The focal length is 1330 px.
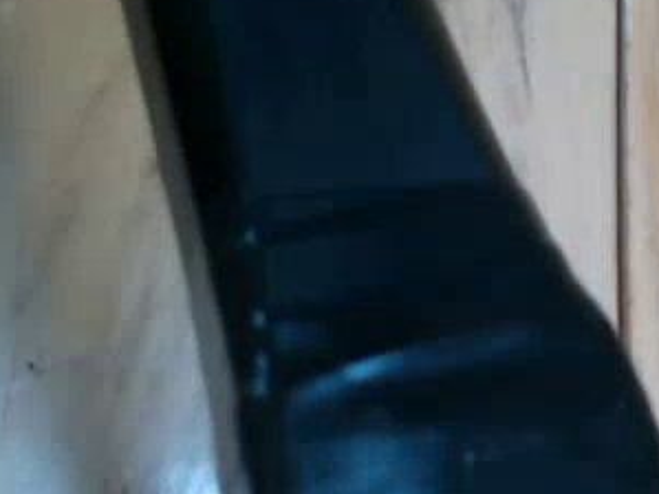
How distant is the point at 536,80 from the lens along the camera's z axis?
26.1 cm

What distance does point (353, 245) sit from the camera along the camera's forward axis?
9.2 centimetres

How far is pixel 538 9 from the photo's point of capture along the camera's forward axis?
266mm

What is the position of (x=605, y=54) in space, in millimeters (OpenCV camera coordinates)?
(52, -37, 265)

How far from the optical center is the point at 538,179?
9.97 inches

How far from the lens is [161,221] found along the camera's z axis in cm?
23.6

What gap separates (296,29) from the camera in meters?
0.100

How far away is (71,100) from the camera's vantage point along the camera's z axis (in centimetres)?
24.2

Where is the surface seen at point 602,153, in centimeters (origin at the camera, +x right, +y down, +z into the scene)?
(5.1, -1.7, 25.8)

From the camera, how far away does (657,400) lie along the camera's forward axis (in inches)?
9.52

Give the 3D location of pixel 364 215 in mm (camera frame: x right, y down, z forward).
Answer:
(2, -2, 93)

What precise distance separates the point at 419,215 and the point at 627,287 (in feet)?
0.533

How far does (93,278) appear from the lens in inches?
9.10
